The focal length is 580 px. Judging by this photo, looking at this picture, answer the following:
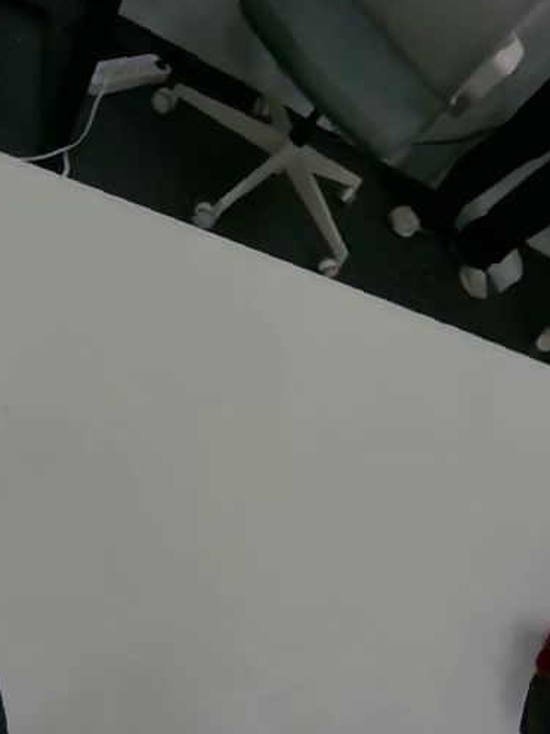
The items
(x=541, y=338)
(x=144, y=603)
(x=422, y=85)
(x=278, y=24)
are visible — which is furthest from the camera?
(x=541, y=338)

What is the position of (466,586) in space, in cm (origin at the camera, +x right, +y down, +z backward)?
(12.9, 14.9, -38.3)

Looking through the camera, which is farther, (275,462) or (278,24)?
(278,24)

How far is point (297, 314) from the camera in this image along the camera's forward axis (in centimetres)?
41.9

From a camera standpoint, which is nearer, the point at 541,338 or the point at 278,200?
the point at 278,200

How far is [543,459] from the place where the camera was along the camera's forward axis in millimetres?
515

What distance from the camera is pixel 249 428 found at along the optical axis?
0.344 m

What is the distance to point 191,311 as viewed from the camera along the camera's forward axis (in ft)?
1.189

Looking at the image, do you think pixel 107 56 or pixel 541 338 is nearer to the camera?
pixel 107 56

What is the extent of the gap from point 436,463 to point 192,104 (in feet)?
5.025

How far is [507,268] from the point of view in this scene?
88.68 inches

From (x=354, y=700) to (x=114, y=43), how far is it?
1815mm

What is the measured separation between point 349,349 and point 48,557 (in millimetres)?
260

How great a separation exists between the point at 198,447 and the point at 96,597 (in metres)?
0.097

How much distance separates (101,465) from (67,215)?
0.155 meters

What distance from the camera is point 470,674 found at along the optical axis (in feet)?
1.143

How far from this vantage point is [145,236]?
0.371 metres

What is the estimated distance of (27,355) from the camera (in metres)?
0.286

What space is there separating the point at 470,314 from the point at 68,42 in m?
1.512

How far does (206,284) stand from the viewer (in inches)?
15.00

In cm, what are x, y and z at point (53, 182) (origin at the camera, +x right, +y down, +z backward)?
(-13.2, -11.0, -35.0)

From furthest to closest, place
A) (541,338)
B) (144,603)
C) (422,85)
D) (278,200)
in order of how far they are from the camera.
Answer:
(541,338)
(278,200)
(422,85)
(144,603)

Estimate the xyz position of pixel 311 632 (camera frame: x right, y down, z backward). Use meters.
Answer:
(0.019, 0.142, -0.300)
